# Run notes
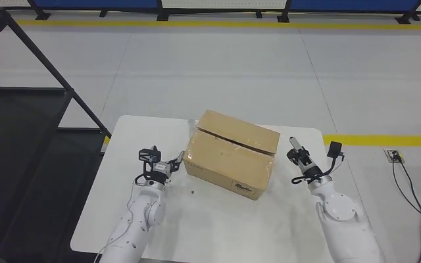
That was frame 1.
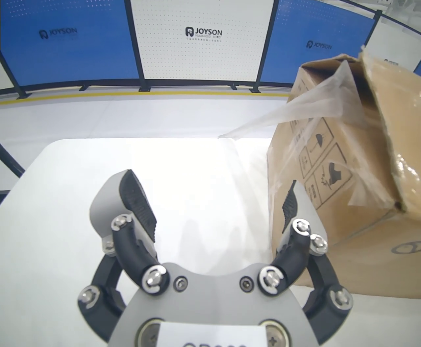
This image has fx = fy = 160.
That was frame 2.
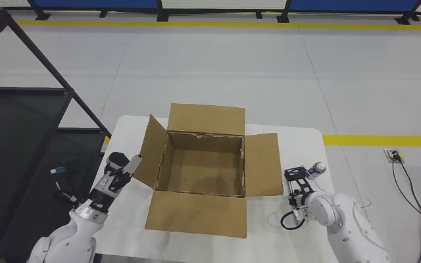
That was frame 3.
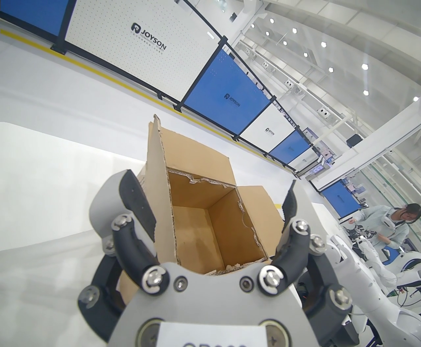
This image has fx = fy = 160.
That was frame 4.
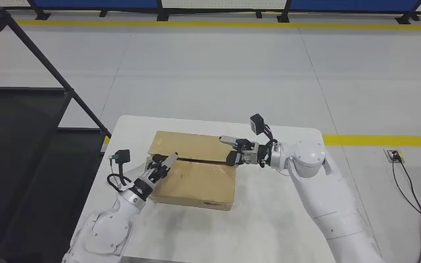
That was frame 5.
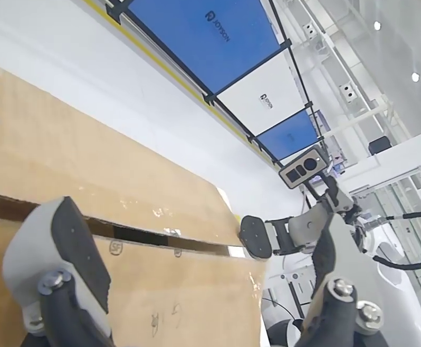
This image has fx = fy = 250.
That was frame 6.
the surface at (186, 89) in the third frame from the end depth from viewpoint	2.32 m
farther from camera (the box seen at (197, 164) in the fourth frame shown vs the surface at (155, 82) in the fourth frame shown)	the surface at (155, 82) in the fourth frame shown
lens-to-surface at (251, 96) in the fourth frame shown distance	2.77 m
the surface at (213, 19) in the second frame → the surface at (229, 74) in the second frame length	0.59 m
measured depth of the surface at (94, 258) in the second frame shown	0.18 m
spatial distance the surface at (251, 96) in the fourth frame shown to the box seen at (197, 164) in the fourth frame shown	2.77 m
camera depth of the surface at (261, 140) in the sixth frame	4.58 m
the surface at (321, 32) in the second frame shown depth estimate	1.77 m
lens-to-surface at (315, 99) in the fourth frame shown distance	7.11 m
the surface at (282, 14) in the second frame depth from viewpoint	1.60 m
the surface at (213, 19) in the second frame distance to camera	1.56 m
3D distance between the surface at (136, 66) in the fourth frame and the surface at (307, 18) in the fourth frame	9.02 m
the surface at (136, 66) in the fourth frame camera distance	1.87 m
